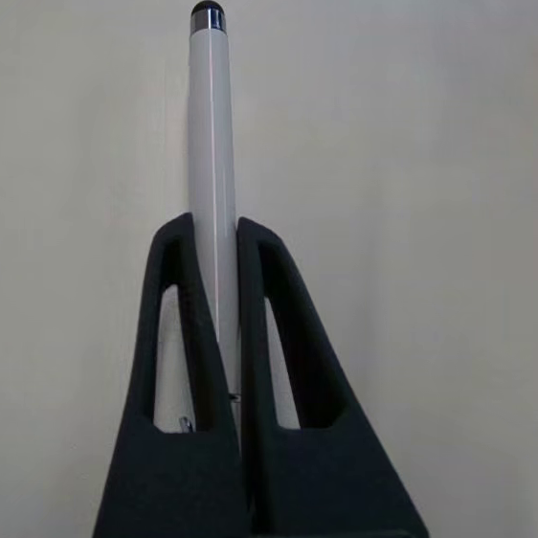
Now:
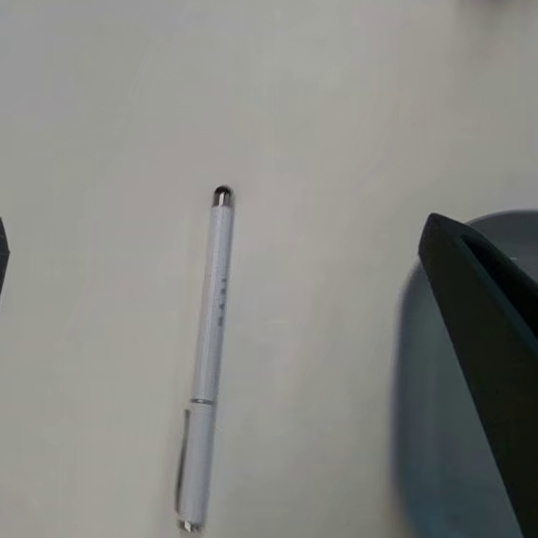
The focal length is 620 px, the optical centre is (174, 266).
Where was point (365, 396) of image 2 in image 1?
out of view
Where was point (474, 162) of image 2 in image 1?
out of view
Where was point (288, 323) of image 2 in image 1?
out of view
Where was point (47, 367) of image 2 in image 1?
out of view
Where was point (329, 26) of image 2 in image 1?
[418, 338]
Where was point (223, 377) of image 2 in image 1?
out of view
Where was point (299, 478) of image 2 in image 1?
out of view
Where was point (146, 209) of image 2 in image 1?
out of view
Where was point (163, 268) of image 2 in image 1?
out of view
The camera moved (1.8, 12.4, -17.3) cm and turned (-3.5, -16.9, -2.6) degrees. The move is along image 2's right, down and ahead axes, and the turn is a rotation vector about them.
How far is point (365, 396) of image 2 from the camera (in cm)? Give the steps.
In image 1: out of view, so can't triangulate
Depth ≈ 23.4 cm
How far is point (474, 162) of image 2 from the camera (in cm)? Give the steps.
In image 1: out of view, so can't triangulate
Depth ≈ 25.1 cm
